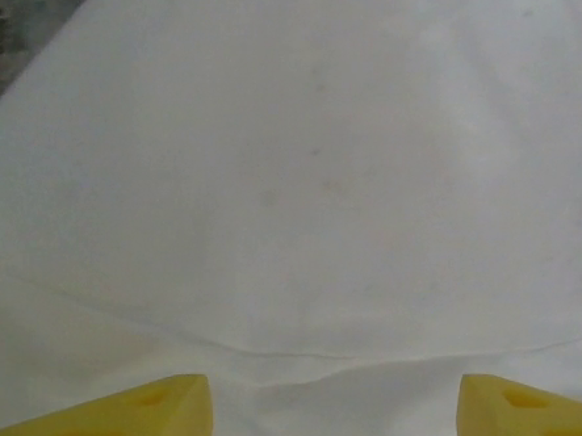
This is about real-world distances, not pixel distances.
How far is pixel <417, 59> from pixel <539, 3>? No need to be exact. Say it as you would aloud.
fifty-one millimetres

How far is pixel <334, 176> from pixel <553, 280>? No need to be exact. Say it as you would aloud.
eighty-three millimetres

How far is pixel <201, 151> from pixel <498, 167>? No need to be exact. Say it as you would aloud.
ninety-two millimetres

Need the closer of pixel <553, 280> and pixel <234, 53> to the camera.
pixel <234, 53>

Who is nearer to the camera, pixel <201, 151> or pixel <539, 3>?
pixel <201, 151>

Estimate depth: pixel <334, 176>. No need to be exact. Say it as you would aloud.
one hundred forty-seven millimetres

